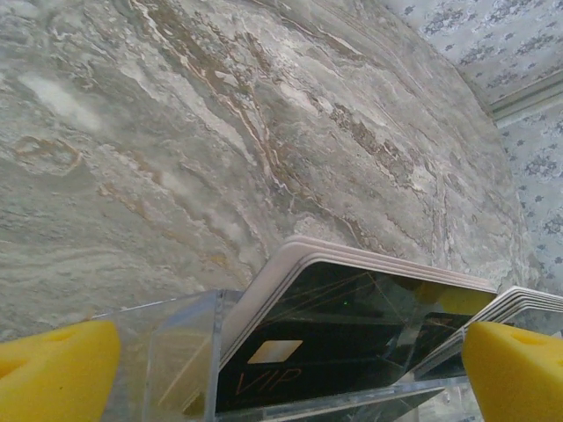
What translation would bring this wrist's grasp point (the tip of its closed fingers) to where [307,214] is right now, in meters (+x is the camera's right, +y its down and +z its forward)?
(0.013, -0.033, 0.136)

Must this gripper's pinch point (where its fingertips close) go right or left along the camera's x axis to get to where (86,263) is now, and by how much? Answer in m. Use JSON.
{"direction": "left", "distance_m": 0.081}

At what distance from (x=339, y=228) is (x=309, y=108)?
9.4 cm

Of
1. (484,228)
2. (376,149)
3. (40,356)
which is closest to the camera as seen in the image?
(40,356)

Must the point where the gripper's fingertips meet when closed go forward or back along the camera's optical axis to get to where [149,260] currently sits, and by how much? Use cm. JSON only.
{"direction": "forward", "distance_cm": 6.0}

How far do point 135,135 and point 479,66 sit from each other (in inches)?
23.48

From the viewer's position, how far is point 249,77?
229 mm

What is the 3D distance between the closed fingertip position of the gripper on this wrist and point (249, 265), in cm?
9.7

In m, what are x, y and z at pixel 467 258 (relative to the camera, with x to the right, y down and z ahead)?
(0.200, 0.052, 0.378)

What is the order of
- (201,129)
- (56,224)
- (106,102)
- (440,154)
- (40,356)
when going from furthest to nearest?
(440,154), (201,129), (106,102), (56,224), (40,356)

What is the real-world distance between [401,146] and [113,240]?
11.36 inches

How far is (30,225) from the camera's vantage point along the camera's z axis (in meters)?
0.13

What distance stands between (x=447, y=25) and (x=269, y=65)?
359 millimetres

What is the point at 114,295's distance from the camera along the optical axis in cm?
14.0

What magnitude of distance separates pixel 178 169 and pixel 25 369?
0.400 ft

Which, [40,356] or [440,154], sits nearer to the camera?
[40,356]

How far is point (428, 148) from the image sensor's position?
15.45 inches

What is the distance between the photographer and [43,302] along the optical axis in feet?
0.41

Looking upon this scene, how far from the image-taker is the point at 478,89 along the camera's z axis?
0.62m

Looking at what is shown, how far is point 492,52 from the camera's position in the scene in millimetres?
534

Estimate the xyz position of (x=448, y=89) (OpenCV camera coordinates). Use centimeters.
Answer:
(23.6, -17.8, 49.9)

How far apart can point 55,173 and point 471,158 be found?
19.57 inches

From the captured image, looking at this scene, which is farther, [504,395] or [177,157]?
[177,157]

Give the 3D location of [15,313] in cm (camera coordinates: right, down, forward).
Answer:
(-9.4, 3.5, 11.8)

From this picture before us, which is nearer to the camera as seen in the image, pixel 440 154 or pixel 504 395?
pixel 504 395

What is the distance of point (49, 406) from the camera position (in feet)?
0.23

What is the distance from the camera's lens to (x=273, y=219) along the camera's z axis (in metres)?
0.21
